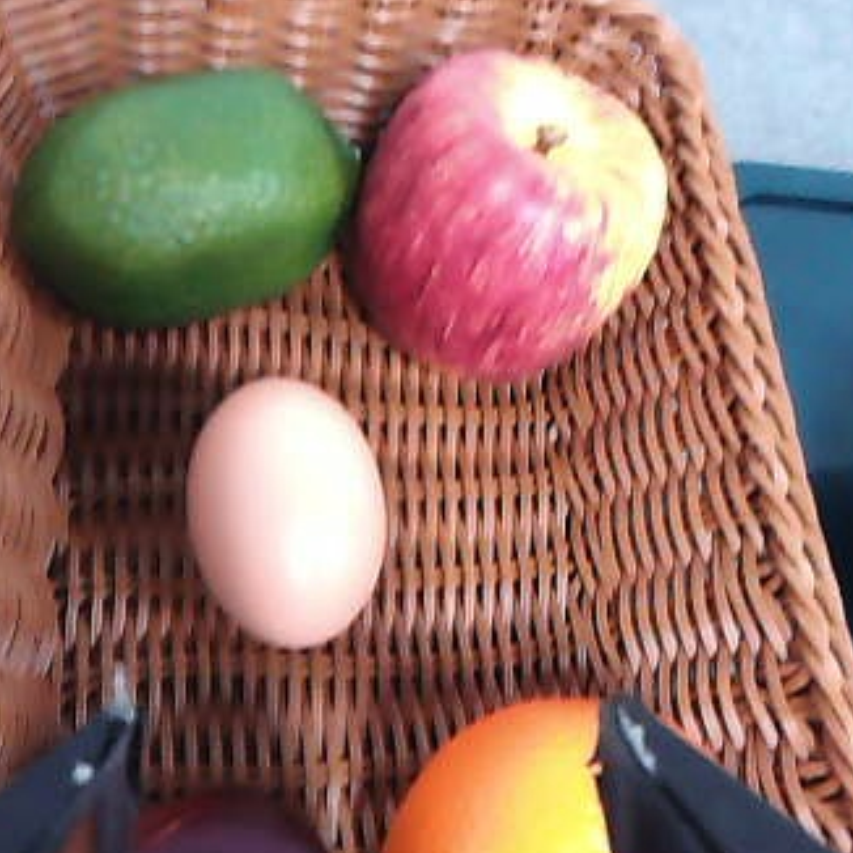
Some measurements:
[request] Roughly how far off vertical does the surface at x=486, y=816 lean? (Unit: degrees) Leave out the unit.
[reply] 50
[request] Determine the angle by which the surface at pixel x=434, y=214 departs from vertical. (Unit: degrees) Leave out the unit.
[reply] 24
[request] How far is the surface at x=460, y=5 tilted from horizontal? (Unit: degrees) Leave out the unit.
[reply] 74
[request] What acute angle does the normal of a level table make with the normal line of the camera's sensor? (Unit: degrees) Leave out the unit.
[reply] 31
